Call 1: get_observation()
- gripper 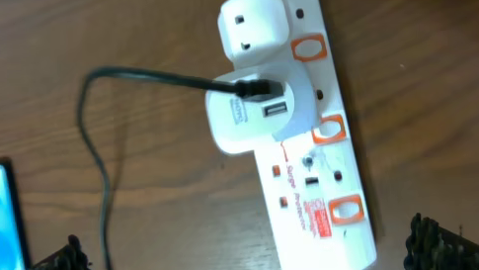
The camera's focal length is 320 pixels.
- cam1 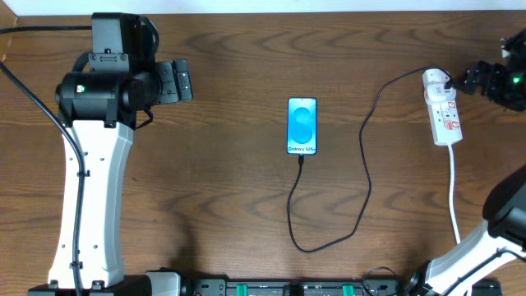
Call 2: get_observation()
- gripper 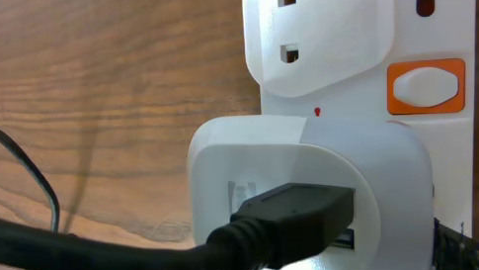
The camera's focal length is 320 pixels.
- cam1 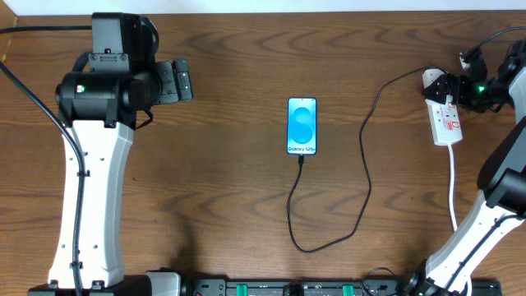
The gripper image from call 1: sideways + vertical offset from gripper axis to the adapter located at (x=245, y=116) Before approaching the adapter located at (x=245, y=116), the arm must first move 0.4 centimeters right and 0.6 centimeters up.
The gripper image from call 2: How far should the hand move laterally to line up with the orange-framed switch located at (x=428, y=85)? The left-right offset of the orange-framed switch located at (x=428, y=85) with respect to the end effector is 5.6 centimeters right.
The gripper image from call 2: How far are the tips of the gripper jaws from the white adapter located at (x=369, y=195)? Distance from the claw tips to the white adapter located at (x=369, y=195) is estimated at 4.5 centimeters.
